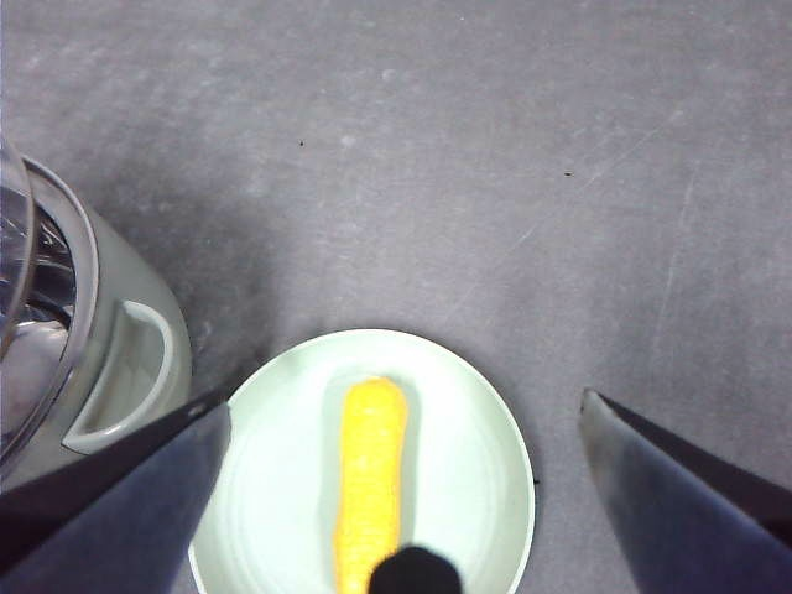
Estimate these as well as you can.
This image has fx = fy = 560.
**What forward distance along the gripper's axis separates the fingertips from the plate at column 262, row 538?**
5.6 inches

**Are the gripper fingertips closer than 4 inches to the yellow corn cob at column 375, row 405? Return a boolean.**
False

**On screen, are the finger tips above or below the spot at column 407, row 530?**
Above

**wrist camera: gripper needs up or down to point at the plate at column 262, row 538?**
Down

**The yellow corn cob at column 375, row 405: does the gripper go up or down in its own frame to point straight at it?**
Down

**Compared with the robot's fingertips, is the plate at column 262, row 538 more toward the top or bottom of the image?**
Bottom

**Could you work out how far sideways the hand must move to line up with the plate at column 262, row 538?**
Left 3.3 inches

